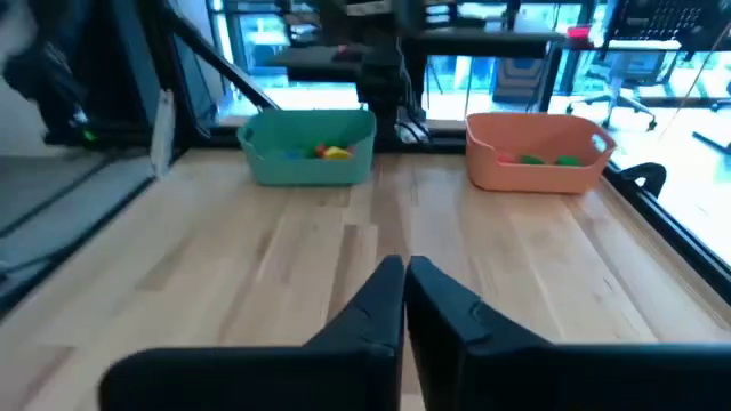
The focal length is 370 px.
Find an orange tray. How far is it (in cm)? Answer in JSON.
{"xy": [544, 136], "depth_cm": 62.8}
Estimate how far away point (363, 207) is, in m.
0.526
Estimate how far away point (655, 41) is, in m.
1.892
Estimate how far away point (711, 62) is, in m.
3.005
